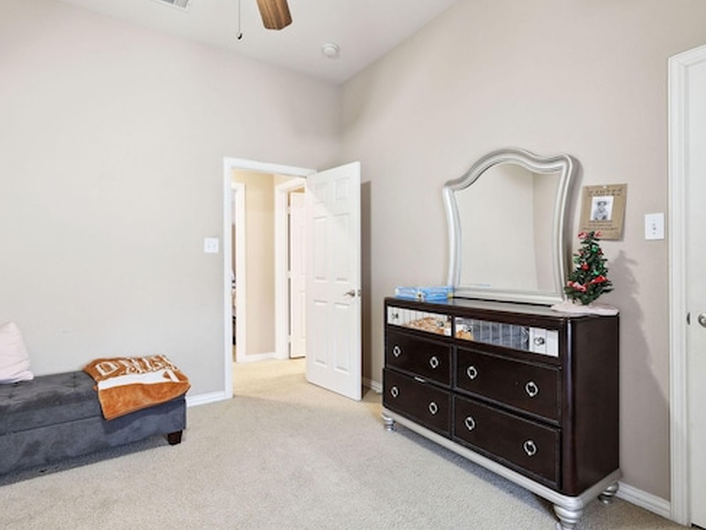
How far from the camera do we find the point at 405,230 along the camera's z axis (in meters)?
3.45

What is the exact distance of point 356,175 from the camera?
350cm

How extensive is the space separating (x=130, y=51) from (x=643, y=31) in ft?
11.2

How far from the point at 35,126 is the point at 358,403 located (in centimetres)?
308

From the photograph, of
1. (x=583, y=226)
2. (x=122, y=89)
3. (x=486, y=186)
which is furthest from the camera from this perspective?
(x=122, y=89)

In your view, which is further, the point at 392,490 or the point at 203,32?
the point at 203,32

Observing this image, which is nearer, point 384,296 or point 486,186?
point 486,186

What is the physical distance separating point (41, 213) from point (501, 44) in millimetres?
3282

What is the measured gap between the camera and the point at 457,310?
7.52 ft

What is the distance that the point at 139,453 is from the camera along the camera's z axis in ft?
8.74

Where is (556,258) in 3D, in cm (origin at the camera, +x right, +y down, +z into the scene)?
(112, -4, 220)

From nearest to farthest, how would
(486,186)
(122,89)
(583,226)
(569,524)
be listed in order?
(569,524)
(583,226)
(486,186)
(122,89)

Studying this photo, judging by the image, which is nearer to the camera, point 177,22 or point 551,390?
point 551,390

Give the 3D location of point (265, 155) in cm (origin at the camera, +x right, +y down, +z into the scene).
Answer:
(-79, -100, 387)

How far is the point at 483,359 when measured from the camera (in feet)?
7.01

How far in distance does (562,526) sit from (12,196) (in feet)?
12.2

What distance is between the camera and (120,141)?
10.7ft

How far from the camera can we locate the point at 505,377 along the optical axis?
202cm

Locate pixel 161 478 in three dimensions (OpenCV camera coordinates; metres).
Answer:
(-1.04, 1.17, 2.34)

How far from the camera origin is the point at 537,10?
239 cm

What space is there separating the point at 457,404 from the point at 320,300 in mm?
1917

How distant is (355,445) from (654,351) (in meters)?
1.78

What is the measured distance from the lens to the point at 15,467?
2.32 metres
